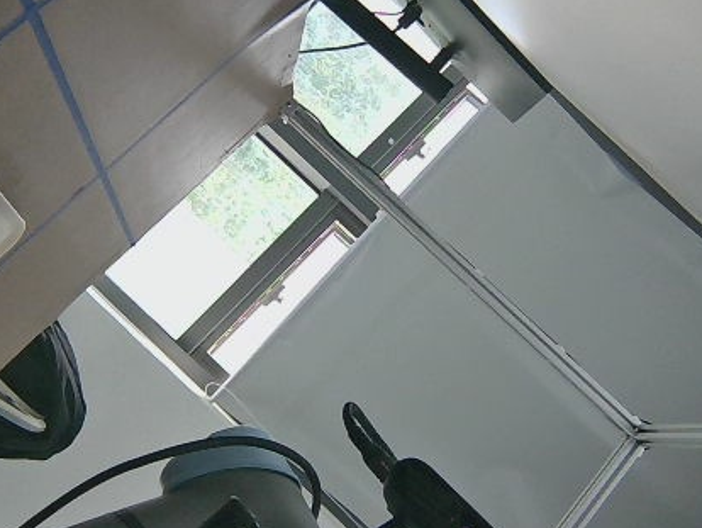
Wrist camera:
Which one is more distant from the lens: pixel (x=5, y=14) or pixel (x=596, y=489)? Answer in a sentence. For pixel (x=5, y=14) versus pixel (x=596, y=489), the deeper object is pixel (x=596, y=489).
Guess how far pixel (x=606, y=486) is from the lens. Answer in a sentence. The distance from the camera to pixel (x=606, y=486) is 1.44 metres.
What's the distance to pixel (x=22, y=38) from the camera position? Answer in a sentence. Pixel (x=22, y=38) lies at roughly 0.65 metres from the camera.
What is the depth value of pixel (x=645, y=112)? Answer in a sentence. Pixel (x=645, y=112) appears at a camera distance of 2.93 metres.
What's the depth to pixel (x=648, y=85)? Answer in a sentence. From where the picture was taken, pixel (x=648, y=85) is about 2.80 metres away.
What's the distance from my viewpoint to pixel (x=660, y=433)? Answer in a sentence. Measured from the camera, pixel (x=660, y=433) is 1.44 metres away.
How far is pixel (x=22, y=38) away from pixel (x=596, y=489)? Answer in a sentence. The distance of pixel (x=22, y=38) from pixel (x=596, y=489) is about 1.23 metres.
